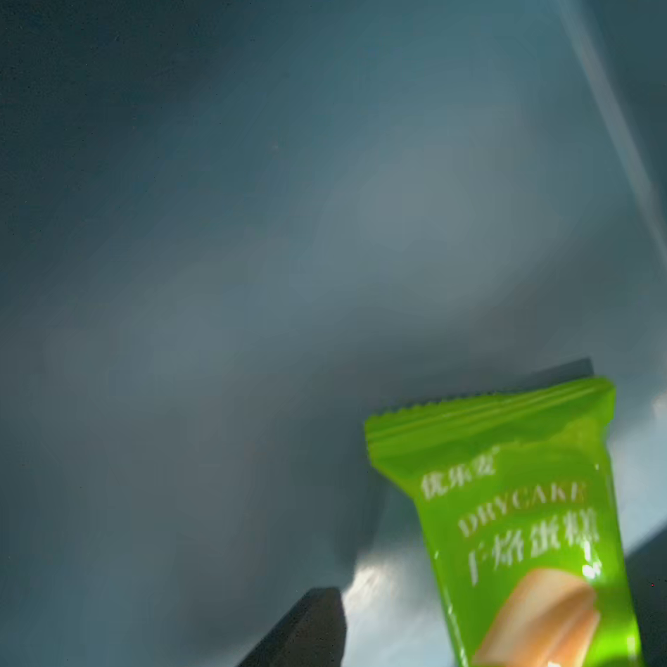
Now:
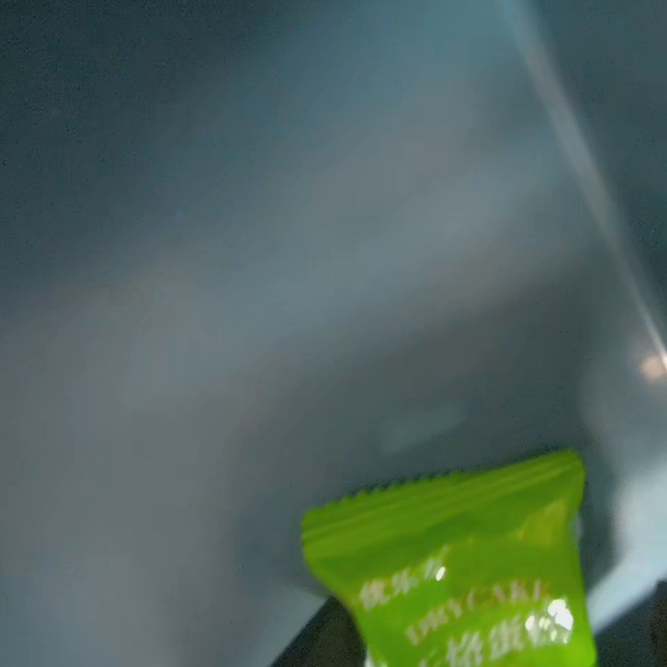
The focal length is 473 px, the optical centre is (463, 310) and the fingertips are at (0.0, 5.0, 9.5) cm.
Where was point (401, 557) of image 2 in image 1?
[455, 455]
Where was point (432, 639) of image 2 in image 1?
[480, 533]
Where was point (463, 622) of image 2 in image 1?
[508, 519]
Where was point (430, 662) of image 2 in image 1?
[478, 554]
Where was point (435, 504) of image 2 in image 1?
[483, 414]
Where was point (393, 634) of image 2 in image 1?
[447, 525]
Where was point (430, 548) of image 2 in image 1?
[481, 448]
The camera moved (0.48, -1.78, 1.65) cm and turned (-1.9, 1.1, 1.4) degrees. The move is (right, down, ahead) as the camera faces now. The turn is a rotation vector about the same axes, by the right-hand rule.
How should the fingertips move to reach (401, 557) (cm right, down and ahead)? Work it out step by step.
In image 1: (455, 455)
Lens distortion: small
Without the rotation = (455, 455) rotated by (1.9, -1.1, -1.4) degrees = (449, 438)
Parallax in y = 438 - 557 = -119 px
Pixels from centre = 438 - 310 = 128 px
Depth = (focal length · move down - pixels from centre · move ahead) / parallax = (473 · (-1.78) - 128 · 1.65) / (-119) = (-841.94 - 211.2) / (-119) = -1053.14 / (-119) = 8.8 cm
Right of the camera ≈ -1.2 cm
Down from the camera ≈ 4.3 cm
From the fingertips = (right, down, depth) - fingertips = (-1.2, 4.3, 8.8) - (0.0, 5.0, 9.5) = (-1.2, -0.7, -0.7) cm
Would closing now pinch that exact spot? yes
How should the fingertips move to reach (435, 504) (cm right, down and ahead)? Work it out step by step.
In image 1: (483, 414)
Lens distortion: small
Without the rotation = (483, 414) rotated by (1.9, -1.1, -1.4) degrees = (476, 397)
Parallax in y = 397 - 504 = -107 px
Pixels from centre = 397 - 310 = 87 px
Depth = (focal length · move down - pixels from centre · move ahead) / parallax = (473 · (-1.78) - 87 · 1.65) / (-107) = (-841.94 - 143.55) / (-107) = -985.49 / (-107) = 9.2 cm
Right of the camera ≈ -0.5 cm
Down from the camera ≈ 3.5 cm
From the fingertips = (right, down, depth) - fingertips = (-0.5, 3.5, 9.2) - (0.0, 5.0, 9.5) = (-0.5, -1.5, -0.3) cm
Would closing now pinch that exact spot? maybe
